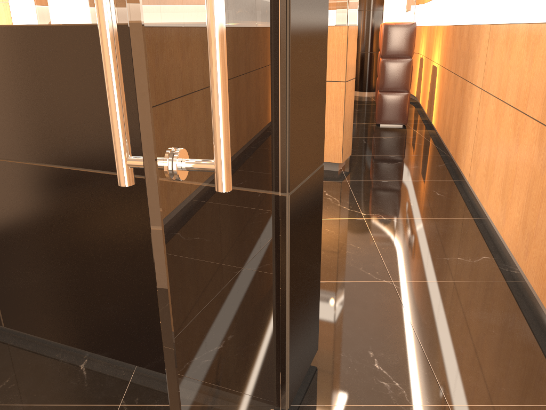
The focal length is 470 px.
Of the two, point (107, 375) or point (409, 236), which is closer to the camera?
point (107, 375)

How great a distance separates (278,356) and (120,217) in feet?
2.60

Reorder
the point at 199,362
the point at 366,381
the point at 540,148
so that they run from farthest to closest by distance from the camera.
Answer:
1. the point at 540,148
2. the point at 366,381
3. the point at 199,362

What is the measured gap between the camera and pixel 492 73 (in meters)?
3.70

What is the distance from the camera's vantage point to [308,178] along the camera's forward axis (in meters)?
1.69

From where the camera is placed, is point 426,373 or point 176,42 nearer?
point 176,42

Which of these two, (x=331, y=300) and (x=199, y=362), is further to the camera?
(x=331, y=300)

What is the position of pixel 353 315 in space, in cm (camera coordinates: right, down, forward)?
(43, 59, 252)

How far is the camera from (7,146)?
75.6 inches

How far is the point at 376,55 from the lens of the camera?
10166 mm

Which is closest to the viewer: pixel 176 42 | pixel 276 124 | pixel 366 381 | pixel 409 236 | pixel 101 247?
pixel 176 42

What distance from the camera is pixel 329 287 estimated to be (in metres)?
2.79

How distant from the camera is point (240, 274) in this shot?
3.50 ft

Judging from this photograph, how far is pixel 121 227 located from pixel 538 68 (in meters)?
2.42

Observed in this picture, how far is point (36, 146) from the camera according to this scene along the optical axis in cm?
186

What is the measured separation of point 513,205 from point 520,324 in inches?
33.9

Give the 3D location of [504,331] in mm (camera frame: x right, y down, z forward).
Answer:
(1163, 633, 2373)

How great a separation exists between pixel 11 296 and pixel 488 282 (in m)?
2.59

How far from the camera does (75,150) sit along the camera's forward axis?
5.88 feet

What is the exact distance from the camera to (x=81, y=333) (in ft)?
7.01

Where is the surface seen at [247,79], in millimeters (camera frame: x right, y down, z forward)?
(-56, -271, 1023)

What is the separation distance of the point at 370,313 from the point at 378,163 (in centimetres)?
304

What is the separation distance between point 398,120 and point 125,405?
621 cm
